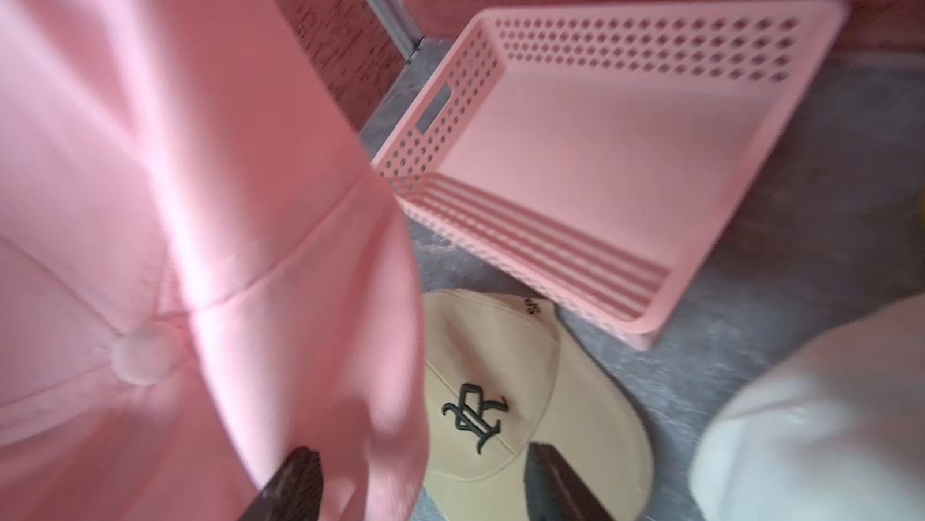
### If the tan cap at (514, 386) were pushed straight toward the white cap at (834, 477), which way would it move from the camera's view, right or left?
Right.

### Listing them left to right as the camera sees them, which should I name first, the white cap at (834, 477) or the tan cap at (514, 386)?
The tan cap.

